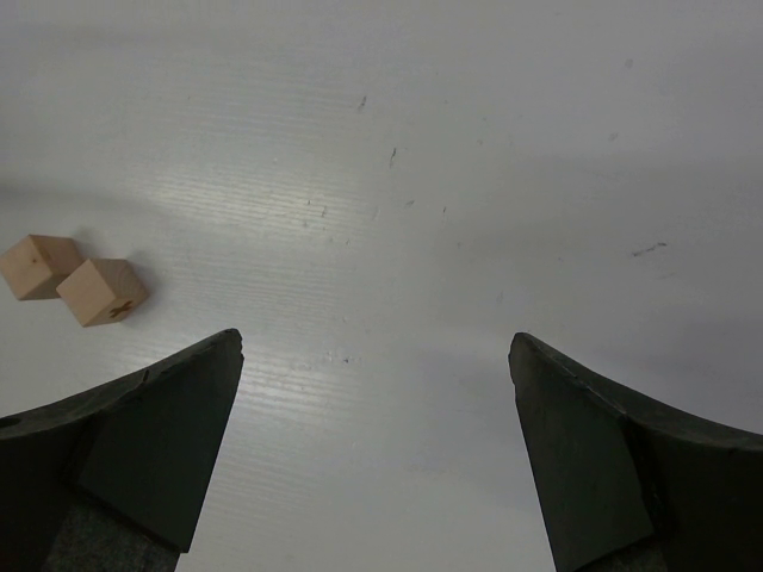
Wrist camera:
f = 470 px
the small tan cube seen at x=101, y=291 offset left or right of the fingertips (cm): 16.2 left
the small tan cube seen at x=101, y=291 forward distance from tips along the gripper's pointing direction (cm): 8.6
